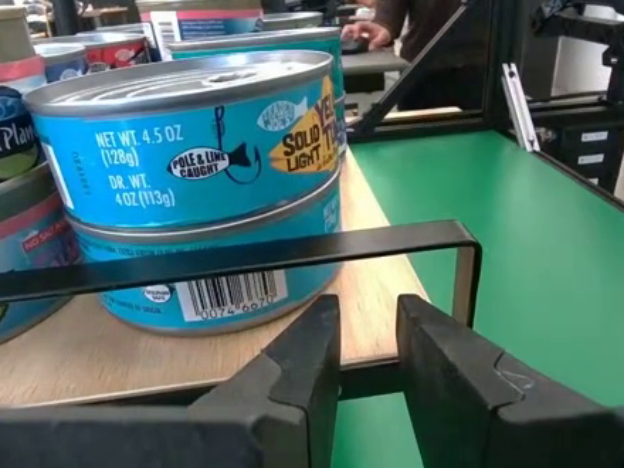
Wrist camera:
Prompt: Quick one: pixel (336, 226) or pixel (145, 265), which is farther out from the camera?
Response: Pixel (336, 226).

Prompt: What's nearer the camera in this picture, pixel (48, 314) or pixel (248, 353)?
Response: Pixel (248, 353).

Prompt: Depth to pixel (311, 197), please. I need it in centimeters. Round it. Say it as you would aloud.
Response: Thirteen centimetres.

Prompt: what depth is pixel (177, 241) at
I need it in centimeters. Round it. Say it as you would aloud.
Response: Twelve centimetres.

